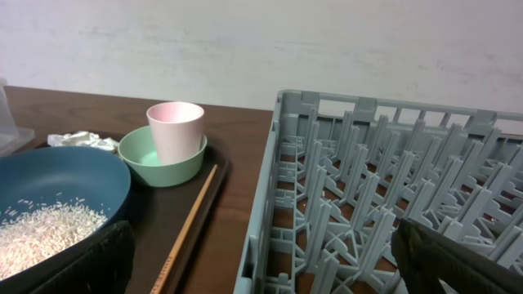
Input: To drag a selection box from the center of the small pink cup at [169, 135] to the center of the rice at [46, 229] in top-origin pixel coordinates, would the y displacement be negative or positive?
Output: positive
Input: Which side edge of the image is the small pink cup at [169, 135] close to, right or left?
Output: left
Input: To set a cup at the far left of the pair in the image, next to which object should it go, the rice at [46, 229] or the small pink cup at [169, 135]?
Output: the rice
